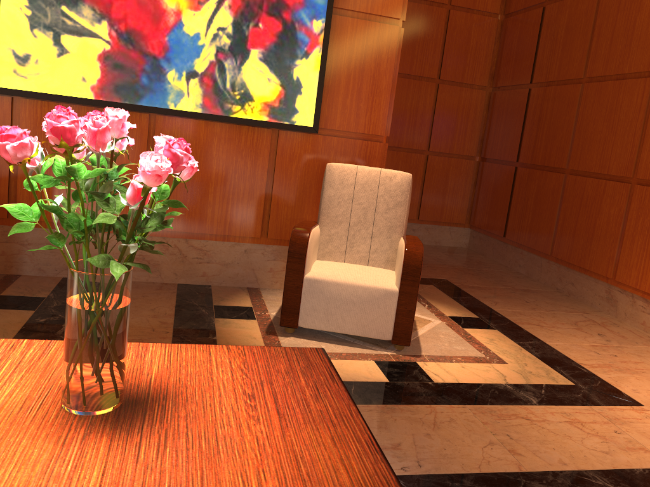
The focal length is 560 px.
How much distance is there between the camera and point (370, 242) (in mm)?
3437

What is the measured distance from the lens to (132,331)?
292cm

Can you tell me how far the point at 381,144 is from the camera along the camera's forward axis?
3983 millimetres

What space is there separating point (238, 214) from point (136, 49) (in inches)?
48.2

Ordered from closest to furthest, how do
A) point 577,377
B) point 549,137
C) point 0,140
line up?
point 0,140 < point 577,377 < point 549,137

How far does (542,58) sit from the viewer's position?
554 cm

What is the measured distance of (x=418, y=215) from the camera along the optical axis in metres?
6.56

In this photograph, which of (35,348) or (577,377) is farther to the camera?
(577,377)

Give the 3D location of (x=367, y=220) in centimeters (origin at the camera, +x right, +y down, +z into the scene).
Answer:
(26, 0, 344)

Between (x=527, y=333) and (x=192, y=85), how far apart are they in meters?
2.71

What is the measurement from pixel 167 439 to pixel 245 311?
2.42 meters

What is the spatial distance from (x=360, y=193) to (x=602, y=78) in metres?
2.67

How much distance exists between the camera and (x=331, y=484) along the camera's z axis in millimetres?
976

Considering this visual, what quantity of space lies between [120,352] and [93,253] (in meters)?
2.83

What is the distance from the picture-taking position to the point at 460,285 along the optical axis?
484 centimetres

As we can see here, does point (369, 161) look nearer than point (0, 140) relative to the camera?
No

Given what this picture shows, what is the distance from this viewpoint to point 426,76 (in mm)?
6235

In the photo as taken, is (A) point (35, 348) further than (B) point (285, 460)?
Yes

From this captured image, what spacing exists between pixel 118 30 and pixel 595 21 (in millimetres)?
3916

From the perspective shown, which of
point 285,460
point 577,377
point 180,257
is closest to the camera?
point 285,460

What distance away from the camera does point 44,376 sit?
123 cm

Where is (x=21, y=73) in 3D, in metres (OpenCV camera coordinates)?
(-1.80, -0.88, 3.34)

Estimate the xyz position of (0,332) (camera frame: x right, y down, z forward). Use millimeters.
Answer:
(-1567, 539, 2714)
